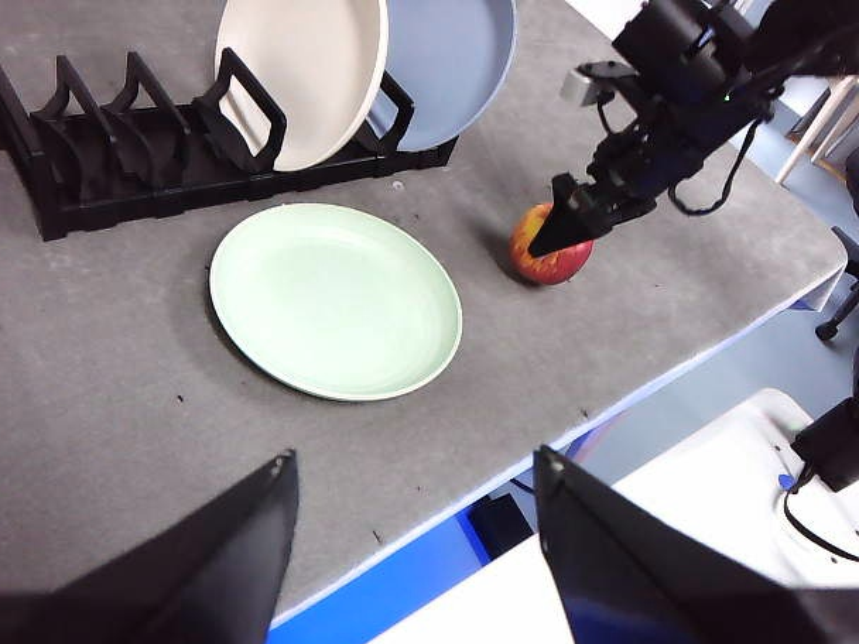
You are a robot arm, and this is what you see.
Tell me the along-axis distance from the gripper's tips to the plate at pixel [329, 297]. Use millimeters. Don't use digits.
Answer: three hundred eighty-one millimetres
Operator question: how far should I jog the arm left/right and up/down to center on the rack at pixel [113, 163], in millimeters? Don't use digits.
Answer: left by two hundred twenty-three millimetres, up by twenty-seven millimetres
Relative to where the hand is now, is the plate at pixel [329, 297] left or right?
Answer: left
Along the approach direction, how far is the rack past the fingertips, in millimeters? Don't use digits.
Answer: three hundred seventy-four millimetres
